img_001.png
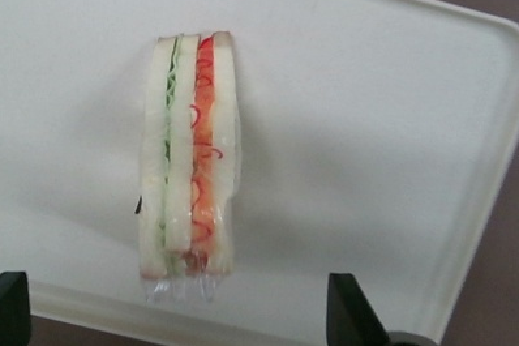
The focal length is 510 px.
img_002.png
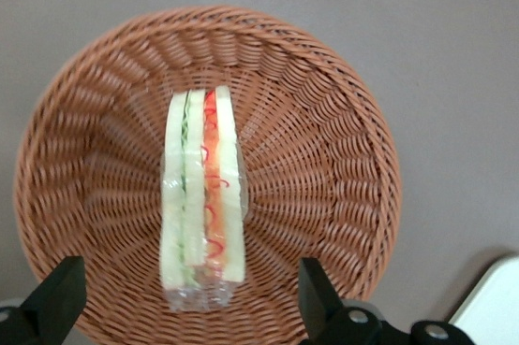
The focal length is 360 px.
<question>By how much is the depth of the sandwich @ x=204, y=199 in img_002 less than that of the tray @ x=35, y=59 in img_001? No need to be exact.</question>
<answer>9 centimeters.</answer>
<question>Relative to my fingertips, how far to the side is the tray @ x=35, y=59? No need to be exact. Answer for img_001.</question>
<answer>Left by 10 centimeters.</answer>
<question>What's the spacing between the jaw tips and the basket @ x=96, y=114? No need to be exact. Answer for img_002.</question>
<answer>~18 centimeters.</answer>
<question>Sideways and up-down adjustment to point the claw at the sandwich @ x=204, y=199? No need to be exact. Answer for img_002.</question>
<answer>Right by 0 centimeters, up by 1 centimeter.</answer>
